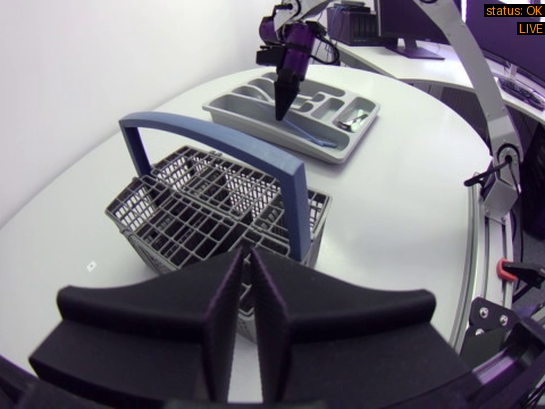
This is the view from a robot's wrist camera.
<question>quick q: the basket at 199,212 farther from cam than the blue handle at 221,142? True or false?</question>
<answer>true</answer>
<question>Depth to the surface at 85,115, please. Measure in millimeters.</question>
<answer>Around 538 mm.</answer>
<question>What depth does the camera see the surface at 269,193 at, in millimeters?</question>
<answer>It's 283 mm away.</answer>
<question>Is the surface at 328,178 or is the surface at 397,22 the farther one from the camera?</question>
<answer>My answer is the surface at 397,22.</answer>
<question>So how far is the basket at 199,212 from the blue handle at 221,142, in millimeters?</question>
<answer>They're about 106 mm apart.</answer>
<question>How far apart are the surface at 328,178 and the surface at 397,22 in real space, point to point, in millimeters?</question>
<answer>About 1085 mm apart.</answer>
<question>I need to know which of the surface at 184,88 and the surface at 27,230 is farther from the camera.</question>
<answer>The surface at 184,88 lies farther out.</answer>
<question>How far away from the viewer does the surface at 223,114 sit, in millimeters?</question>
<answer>539 mm.</answer>
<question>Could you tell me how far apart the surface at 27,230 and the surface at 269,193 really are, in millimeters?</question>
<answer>My estimate is 560 mm.</answer>
